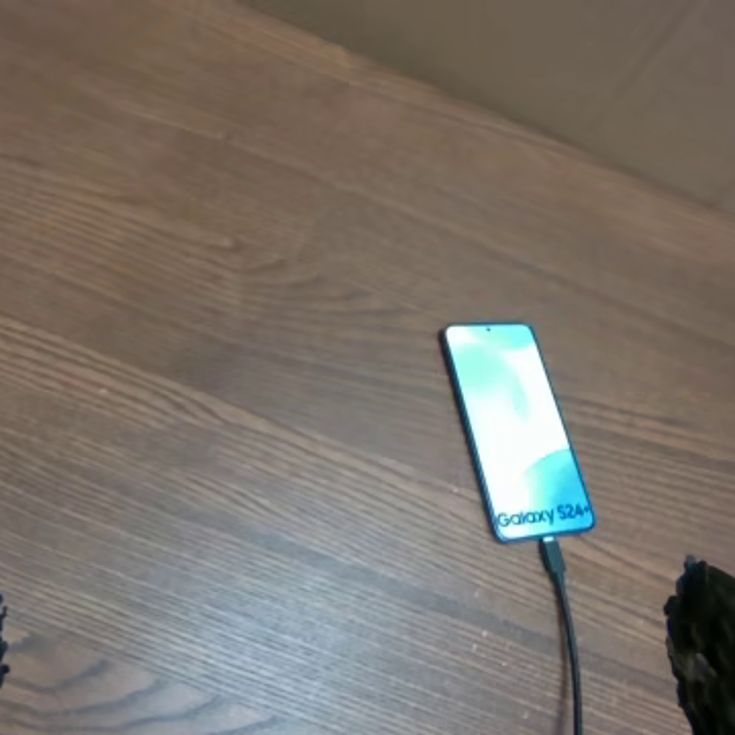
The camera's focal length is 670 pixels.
The phone lies to the gripper's right.
The fingertips would draw level with the phone after a forward move of 303 mm.
